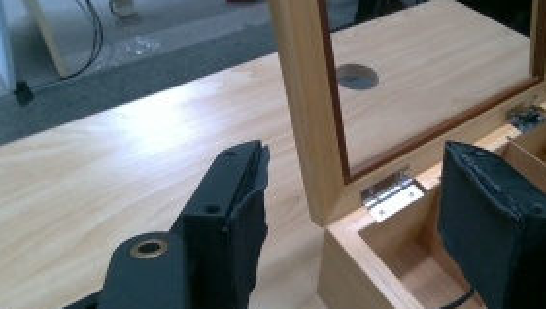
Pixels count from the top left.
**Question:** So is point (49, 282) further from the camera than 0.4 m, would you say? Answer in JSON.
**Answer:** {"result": false}

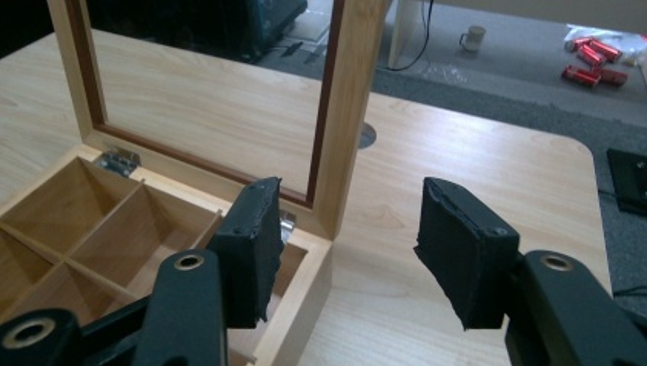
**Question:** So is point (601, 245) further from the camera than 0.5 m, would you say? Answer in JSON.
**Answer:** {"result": false}

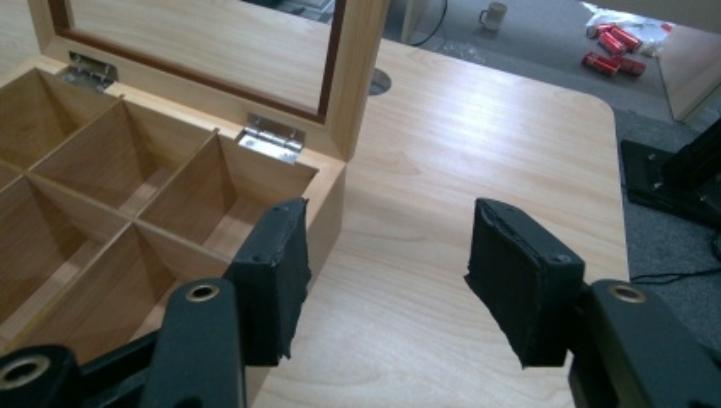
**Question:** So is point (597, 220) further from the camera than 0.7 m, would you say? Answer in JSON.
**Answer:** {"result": false}

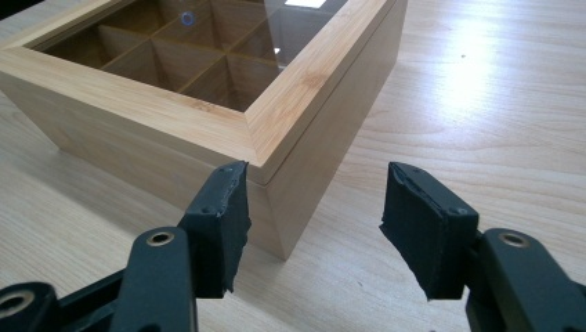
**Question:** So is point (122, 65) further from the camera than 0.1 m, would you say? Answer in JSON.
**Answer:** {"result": true}

